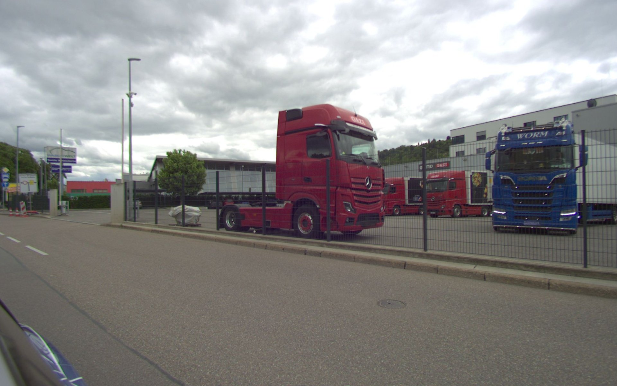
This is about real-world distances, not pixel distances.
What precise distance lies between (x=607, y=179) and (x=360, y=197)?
48.8ft

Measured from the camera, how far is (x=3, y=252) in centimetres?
950

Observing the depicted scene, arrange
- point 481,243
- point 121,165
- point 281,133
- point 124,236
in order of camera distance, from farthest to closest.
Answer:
point 121,165
point 124,236
point 281,133
point 481,243

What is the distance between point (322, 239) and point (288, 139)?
3177 mm

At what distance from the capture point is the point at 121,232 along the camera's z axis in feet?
46.7

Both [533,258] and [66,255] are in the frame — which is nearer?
[533,258]

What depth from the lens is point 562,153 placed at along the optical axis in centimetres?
1133

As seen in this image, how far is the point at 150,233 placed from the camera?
13.1 meters

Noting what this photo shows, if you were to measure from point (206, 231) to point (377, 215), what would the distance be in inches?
242

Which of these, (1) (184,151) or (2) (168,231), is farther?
(1) (184,151)

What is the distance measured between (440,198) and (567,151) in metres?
15.0

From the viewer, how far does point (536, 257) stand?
6.30 metres

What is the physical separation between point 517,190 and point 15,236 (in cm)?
2018

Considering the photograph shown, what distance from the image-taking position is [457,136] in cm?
7744

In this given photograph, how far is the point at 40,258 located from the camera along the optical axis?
8.20m

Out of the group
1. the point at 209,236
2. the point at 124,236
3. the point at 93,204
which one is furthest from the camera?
the point at 93,204

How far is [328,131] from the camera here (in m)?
8.75

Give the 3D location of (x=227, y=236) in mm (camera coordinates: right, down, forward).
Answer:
(-2548, 1437, 10692)

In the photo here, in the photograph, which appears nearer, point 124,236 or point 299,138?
point 299,138

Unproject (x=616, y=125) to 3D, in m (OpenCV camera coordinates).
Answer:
(28.57, -5.87, 29.28)

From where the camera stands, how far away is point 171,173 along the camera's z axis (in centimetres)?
4806

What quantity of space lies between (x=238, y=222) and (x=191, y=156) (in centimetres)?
4224

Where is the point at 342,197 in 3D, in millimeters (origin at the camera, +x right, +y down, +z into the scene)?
(1034, 140, 8469)
